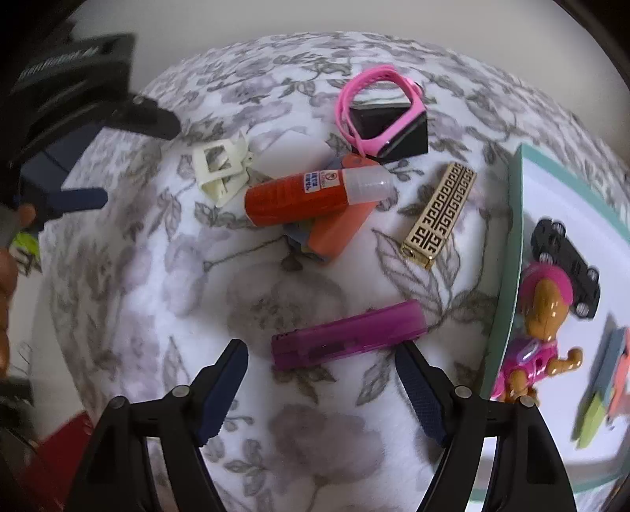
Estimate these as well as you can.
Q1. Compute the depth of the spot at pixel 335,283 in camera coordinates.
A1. Around 13.8 cm.

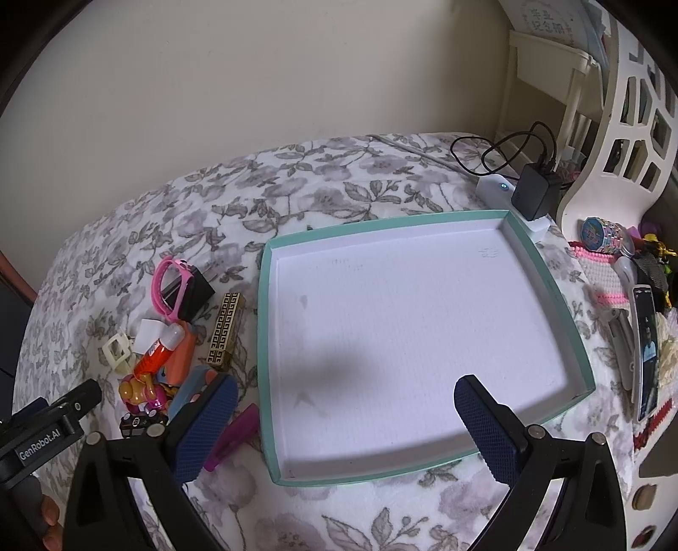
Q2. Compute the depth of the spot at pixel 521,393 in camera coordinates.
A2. Around 18.6 cm.

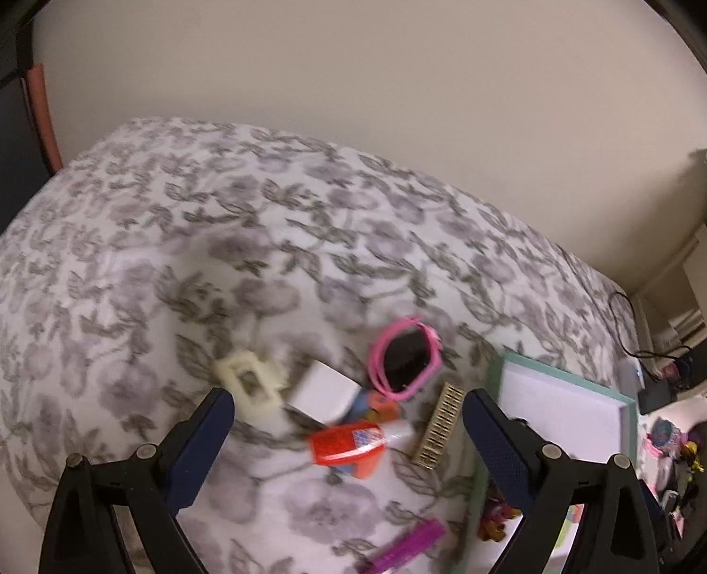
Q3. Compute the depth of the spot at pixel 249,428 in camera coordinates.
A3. Around 20.3 cm.

